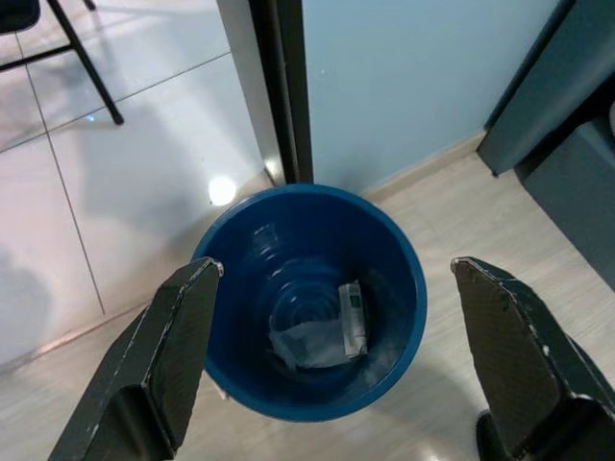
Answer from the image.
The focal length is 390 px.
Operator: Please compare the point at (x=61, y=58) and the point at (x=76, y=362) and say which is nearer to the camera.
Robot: The point at (x=76, y=362).
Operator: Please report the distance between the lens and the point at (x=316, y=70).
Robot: 435 millimetres.
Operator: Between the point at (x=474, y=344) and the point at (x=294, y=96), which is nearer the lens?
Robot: The point at (x=474, y=344).
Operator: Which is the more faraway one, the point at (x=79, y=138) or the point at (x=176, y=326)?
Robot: The point at (x=79, y=138).
